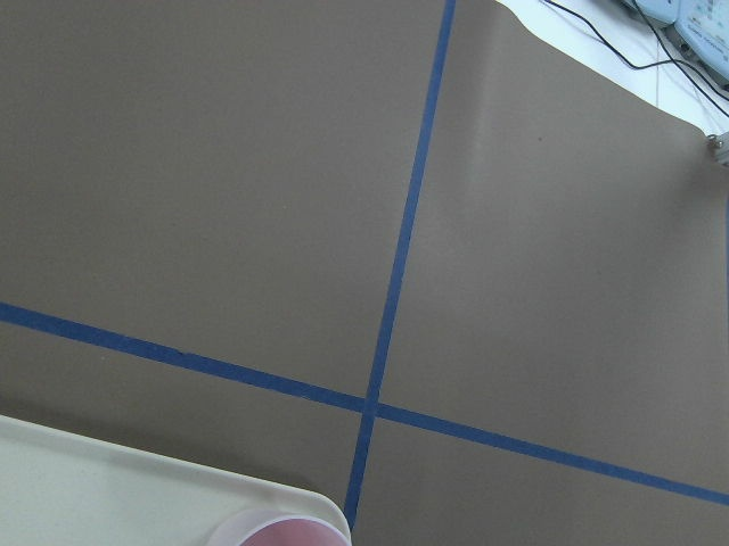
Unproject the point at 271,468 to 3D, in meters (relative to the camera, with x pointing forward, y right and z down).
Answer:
(0.337, -0.059, 0.122)

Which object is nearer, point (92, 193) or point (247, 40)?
point (92, 193)

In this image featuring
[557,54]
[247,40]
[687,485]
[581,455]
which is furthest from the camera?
[557,54]

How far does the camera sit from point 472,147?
1.531 feet

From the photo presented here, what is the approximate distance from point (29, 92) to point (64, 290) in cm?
12.8

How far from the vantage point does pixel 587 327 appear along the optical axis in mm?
476

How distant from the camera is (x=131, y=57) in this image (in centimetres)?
35.9

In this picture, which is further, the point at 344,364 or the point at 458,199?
the point at 458,199

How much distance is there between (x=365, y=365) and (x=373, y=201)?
0.127 meters

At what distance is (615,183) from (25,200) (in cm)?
50.8

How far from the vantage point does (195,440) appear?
32.2 centimetres

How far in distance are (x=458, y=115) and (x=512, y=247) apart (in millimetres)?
126

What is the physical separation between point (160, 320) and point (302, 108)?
191mm

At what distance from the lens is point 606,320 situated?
1.602 ft

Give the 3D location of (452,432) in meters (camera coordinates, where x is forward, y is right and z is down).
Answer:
(0.397, 0.066, 0.118)

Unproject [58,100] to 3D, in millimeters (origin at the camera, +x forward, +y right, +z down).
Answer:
(333, -193, -111)

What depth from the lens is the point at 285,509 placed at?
12.99 inches

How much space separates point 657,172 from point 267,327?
46.0 centimetres

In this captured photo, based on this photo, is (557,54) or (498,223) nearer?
(498,223)

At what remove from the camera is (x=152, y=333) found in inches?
12.84

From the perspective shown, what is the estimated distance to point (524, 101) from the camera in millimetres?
508

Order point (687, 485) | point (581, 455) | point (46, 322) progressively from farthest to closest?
point (687, 485), point (581, 455), point (46, 322)

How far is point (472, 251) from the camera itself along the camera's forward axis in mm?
441
